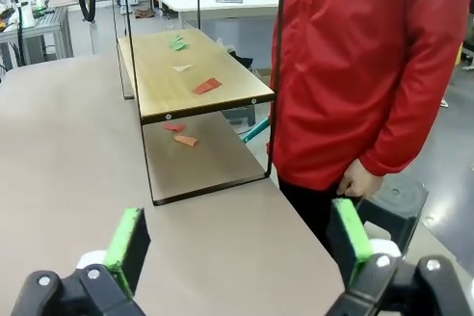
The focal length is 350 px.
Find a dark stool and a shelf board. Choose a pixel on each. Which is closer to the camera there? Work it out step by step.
Dark stool: pixel (394, 209), depth: about 104.4 cm
Shelf board: pixel (184, 171), depth: about 60.9 cm
Depths: 60.9 < 104.4
Closer to the camera: shelf board
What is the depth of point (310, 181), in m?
0.691
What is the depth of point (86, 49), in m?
3.366
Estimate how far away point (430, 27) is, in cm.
45.4
